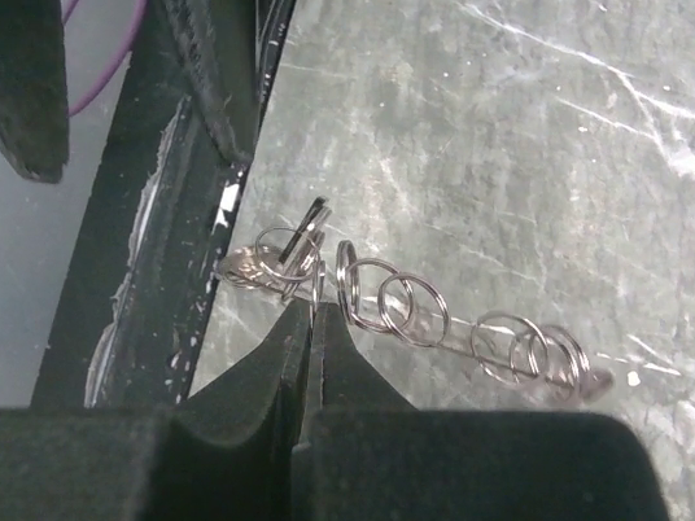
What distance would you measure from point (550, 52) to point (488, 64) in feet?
0.12

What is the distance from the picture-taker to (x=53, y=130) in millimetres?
135

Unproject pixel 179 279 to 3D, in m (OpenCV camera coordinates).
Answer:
(-0.116, 0.013, 0.386)

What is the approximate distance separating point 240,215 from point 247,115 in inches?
10.68

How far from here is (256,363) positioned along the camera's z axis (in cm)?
9.9

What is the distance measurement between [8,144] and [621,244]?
0.983ft

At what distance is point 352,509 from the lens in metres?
0.03

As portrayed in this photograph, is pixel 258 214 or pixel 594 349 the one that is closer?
pixel 594 349

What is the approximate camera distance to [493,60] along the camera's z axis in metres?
0.35

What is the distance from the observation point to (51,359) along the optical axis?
1.314 feet

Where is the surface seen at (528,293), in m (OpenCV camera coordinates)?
(0.103, 0.019, 0.325)

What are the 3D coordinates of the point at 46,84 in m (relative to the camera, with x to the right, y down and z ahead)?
(-0.073, -0.043, 0.133)

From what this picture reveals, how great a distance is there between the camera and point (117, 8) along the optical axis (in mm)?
433

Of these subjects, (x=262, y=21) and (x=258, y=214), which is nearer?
(x=262, y=21)

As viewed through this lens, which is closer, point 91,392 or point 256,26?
point 256,26

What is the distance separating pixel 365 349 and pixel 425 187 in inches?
4.20

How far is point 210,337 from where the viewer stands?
0.38 meters

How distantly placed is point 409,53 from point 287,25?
0.09m

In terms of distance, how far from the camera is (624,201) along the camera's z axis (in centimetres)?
31.8

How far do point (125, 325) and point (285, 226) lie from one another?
135 millimetres

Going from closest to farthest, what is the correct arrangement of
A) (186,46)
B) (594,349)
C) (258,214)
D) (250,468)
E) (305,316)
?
1. (250,468)
2. (186,46)
3. (305,316)
4. (594,349)
5. (258,214)

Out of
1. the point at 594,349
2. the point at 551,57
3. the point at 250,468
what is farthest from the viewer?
the point at 551,57

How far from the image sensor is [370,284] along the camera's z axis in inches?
13.83
